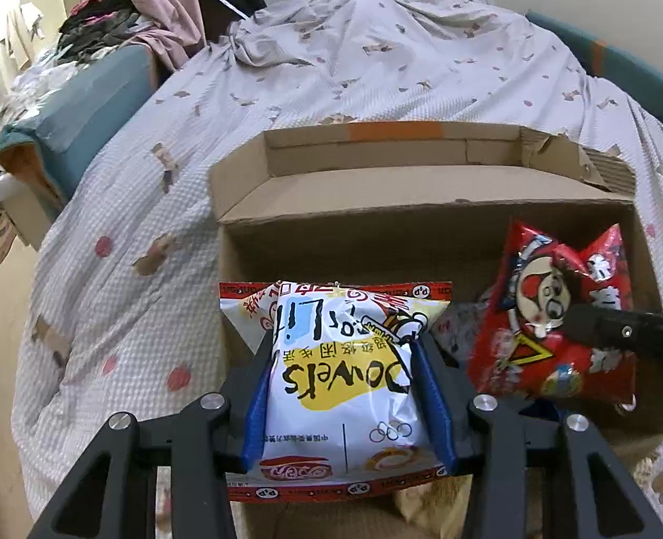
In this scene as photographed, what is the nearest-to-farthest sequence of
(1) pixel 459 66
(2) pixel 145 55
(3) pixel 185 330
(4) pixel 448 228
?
(4) pixel 448 228, (3) pixel 185 330, (2) pixel 145 55, (1) pixel 459 66

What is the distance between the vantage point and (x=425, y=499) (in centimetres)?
15.1

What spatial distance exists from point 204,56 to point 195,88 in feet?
0.97

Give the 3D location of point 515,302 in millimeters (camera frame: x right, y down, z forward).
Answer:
(92, 17, 144)

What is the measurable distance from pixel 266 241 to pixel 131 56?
593mm

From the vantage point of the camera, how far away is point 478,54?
2.487 feet

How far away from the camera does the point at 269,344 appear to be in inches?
3.97

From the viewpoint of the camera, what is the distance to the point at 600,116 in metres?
0.43

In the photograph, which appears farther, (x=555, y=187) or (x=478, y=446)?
(x=555, y=187)

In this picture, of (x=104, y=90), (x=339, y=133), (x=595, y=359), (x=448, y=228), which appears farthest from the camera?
(x=104, y=90)

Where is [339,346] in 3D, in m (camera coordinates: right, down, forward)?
(0.002, 0.023, 0.094)

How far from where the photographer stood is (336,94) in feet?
1.84

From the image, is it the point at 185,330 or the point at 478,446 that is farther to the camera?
the point at 185,330

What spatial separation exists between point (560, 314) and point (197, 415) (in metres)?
0.16

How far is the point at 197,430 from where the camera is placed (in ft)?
0.21

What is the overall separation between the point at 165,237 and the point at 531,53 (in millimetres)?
995

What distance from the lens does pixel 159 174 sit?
35.8 centimetres

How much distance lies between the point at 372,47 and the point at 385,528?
93.7 centimetres

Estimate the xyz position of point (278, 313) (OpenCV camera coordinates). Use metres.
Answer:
(-0.017, 0.014, 0.105)

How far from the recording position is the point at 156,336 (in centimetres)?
26.7

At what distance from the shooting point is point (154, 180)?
351mm

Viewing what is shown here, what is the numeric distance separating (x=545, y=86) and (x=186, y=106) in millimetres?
747

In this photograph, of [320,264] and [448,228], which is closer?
[448,228]
